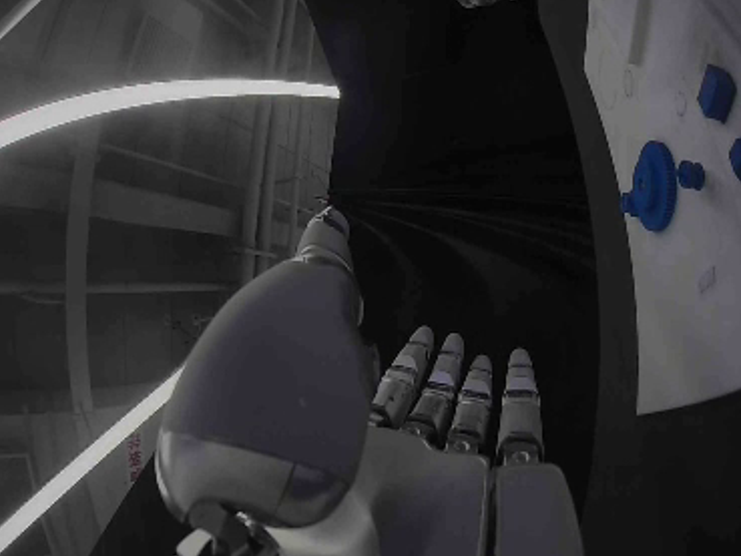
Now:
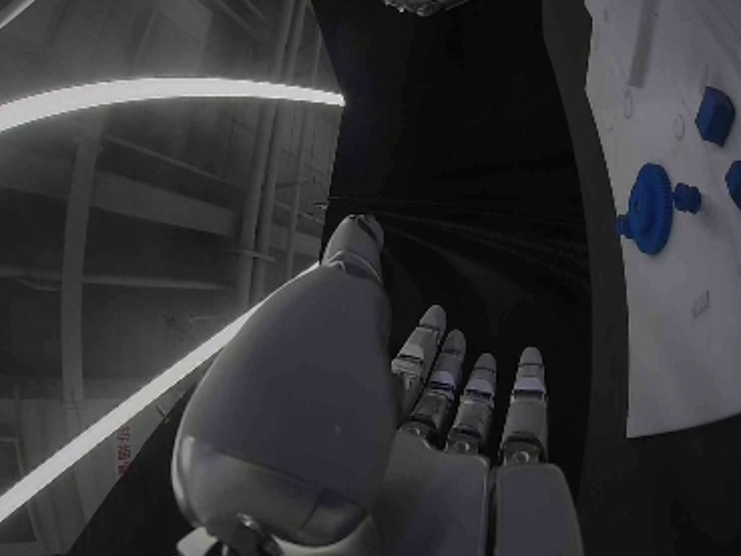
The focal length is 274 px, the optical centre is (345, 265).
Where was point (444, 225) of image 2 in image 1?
[446, 212]
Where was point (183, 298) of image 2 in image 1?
[187, 301]
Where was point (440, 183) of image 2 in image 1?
[440, 170]
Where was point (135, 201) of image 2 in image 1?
[134, 208]
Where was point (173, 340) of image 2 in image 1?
[179, 343]
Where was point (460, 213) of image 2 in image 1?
[461, 199]
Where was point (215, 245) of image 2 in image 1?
[217, 246]
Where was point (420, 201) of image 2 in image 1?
[420, 189]
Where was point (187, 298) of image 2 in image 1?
[191, 300]
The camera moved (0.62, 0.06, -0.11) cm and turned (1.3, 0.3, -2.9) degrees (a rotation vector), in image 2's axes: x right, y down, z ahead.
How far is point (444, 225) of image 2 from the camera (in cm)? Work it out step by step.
Match in image 1: (446, 212)
Lens distortion: too large to triangulate
Depth ≈ 114.1 cm
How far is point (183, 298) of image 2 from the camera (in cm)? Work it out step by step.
Match in image 1: (187, 301)
Lens distortion: too large to triangulate
Depth ≈ 201.1 cm
